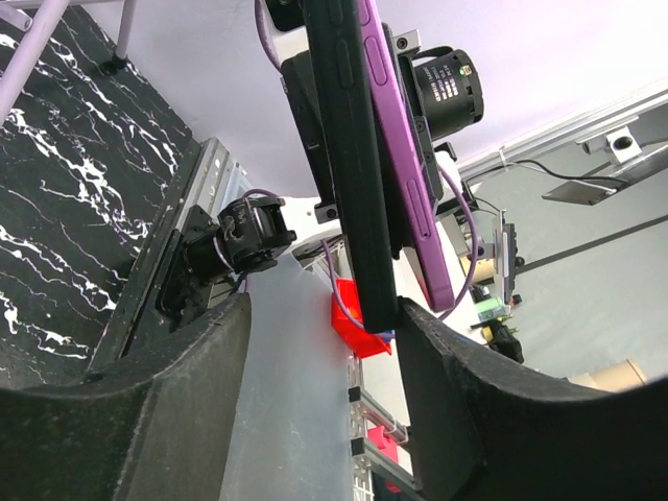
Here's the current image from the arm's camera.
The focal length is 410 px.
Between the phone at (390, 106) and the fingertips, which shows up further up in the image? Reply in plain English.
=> The phone at (390, 106) is further up in the image.
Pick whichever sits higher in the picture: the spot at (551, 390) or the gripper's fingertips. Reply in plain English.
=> In the picture, the gripper's fingertips appear higher than the spot at (551, 390).
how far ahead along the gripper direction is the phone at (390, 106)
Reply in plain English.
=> The axial distance from the jaws to the phone at (390, 106) is 0.8 in.
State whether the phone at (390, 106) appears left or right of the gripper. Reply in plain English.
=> The phone at (390, 106) lies to the gripper's right.
